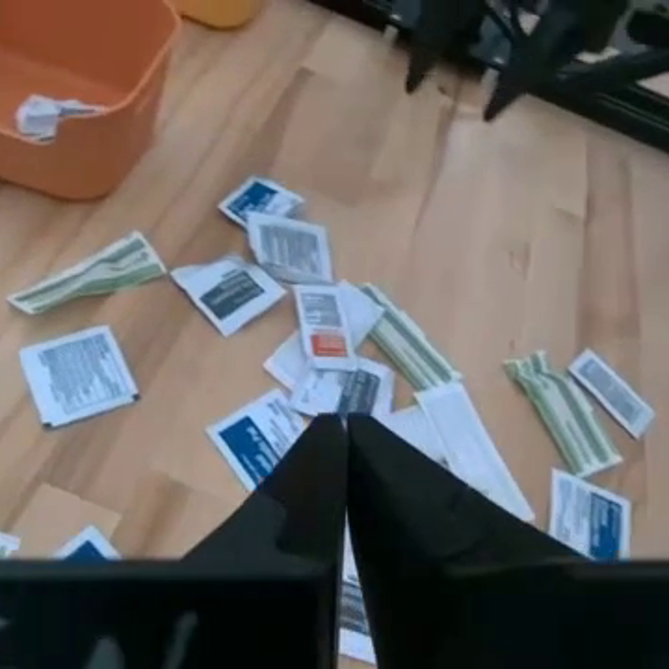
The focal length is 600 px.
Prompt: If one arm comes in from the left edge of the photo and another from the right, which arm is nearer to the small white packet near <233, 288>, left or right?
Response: left

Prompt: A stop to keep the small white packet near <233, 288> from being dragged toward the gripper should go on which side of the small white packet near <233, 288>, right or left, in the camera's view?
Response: right

